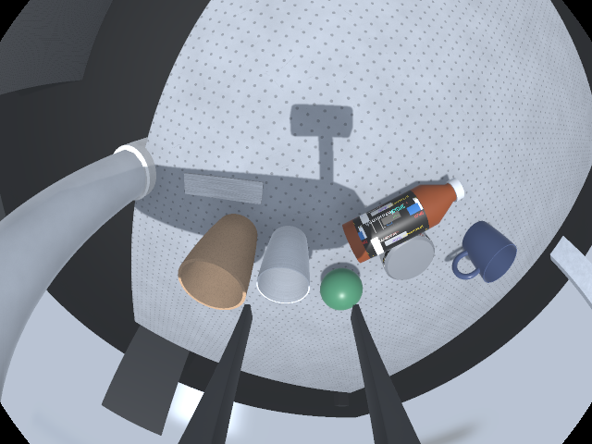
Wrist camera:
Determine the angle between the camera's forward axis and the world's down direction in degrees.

roughly 30°

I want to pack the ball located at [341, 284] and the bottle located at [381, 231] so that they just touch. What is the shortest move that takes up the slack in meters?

roughly 0.03 m

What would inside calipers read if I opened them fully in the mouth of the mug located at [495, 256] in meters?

roughly 0.08 m

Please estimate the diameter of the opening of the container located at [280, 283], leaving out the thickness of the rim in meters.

roughly 0.06 m

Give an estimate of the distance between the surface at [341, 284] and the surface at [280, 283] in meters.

roughly 0.09 m

